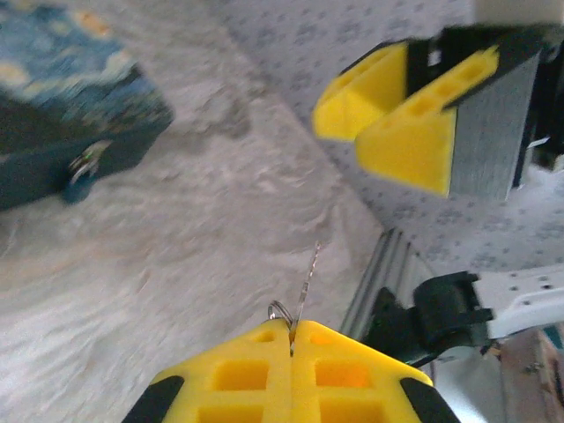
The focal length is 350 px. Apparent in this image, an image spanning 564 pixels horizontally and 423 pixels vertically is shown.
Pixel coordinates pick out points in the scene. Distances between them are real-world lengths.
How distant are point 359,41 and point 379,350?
51.8cm

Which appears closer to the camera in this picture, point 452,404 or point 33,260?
point 33,260

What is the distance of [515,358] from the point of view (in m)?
0.72

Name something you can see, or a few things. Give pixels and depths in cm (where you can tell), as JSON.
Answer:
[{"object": "small blue padlock", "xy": [85, 166], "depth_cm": 26.5}, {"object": "key", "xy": [307, 280]}]

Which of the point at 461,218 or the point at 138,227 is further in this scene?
the point at 461,218

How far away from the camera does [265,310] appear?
1.222 ft

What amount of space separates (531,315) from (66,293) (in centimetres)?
42.4

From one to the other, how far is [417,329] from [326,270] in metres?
0.14

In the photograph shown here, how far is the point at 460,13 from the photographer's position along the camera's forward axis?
0.54 meters

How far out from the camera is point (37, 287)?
24.1cm

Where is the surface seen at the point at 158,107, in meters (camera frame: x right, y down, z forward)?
(-0.109, -0.093, 0.309)

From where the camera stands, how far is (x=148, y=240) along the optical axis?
32.1 cm

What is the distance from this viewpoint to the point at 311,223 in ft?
1.73

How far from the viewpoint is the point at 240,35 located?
0.71 m

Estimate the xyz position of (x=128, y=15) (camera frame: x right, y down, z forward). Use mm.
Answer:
(-215, -277, 483)

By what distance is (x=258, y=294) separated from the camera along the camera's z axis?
379 mm

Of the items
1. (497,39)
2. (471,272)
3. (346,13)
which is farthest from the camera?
(471,272)

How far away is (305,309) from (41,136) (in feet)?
1.04
